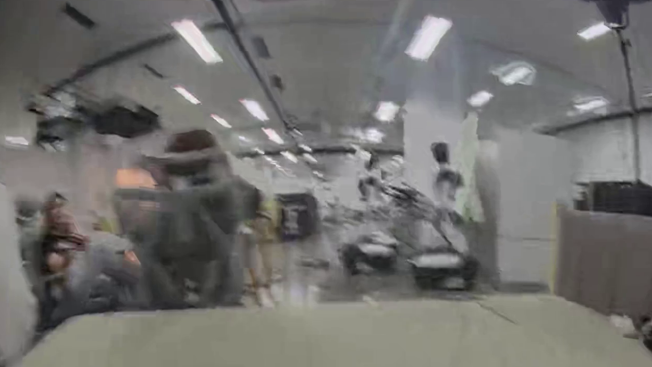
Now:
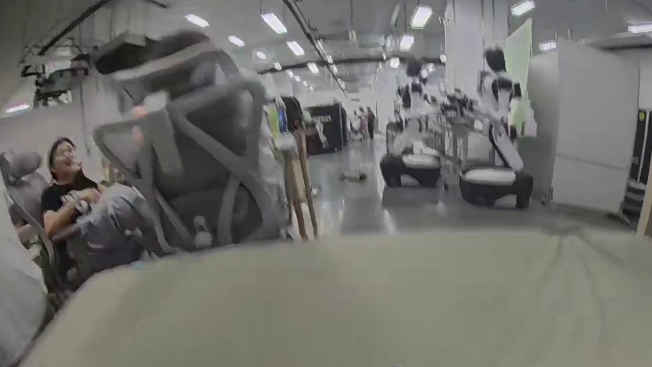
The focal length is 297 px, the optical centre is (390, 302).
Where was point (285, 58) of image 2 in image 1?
[263, 144]
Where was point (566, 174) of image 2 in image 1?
[511, 254]
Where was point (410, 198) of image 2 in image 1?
[366, 284]
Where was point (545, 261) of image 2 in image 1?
[430, 321]
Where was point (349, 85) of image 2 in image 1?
[323, 174]
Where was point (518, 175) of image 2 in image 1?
[463, 258]
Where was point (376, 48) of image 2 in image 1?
[347, 139]
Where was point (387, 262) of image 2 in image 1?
[298, 324]
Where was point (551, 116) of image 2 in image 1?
[494, 200]
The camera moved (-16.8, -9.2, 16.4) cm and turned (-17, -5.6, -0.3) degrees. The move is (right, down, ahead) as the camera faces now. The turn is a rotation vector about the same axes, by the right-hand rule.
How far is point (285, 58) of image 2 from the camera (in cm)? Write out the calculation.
Same point in image 1: (263, 144)
Lens distortion: too large to triangulate
Estimated depth ~ 503.4 cm
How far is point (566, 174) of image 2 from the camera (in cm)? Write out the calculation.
Same point in image 1: (511, 254)
Lens distortion: too large to triangulate
Estimated depth ~ 250.4 cm
